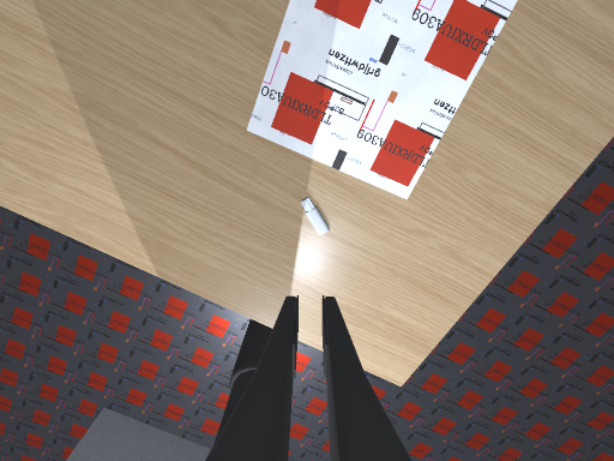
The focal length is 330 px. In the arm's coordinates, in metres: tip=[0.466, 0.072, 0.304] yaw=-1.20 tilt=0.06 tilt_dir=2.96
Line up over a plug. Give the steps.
Plug: pixel (314, 216)
Spot straight below the gripper: (318, 184)
Gap right in the image ≈ -0.004 m
Gap up in the image ≈ -0.037 m
Image right, in the arm's axes = (cos(yaw), sin(yaw)) = (cos(-1.20), sin(-1.20)) = (0.362, -0.932)
Image up, in the arm's axes = (-sin(yaw), cos(yaw)) = (0.932, 0.362)
Move = gap right · image right + gap up · image up = -0.004 · (0.362, -0.932) + (-0.037) · (0.932, 0.362) = (-0.036, -0.010) m
Target = tip + move = (0.466, 0.072) + (-0.036, -0.010) = (0.430, 0.062) m
Distance to move = √((-0.036)² + (-0.010)²) = 0.037 m
Already lined up (within 0.02 m)? 0.037 ≥ 0.02, so no
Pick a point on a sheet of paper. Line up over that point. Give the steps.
Sheet of paper: pixel (373, 81)
Spot straight below the gripper: (318, 184)
Gap right in the image ≈ 0.058 m
Gap up in the image ≈ 0.116 m
Image right, in the arm's axes = (cos(yaw), sin(yaw)) = (cos(-1.20), sin(-1.20)) = (0.362, -0.932)
Image up, in the arm's axes = (-sin(yaw), cos(yaw)) = (0.932, 0.362)
Move = gap right · image right + gap up · image up = 0.058 · (0.362, -0.932) + 0.116 · (0.932, 0.362) = (0.129, -0.012) m
Target = tip + move = (0.466, 0.072) + (0.129, -0.012) = (0.595, 0.060) m
Distance to move = √(0.129² + (-0.012)²) = 0.130 m
Already lined up (within 0.02 m)? 0.130 ≥ 0.02, so no
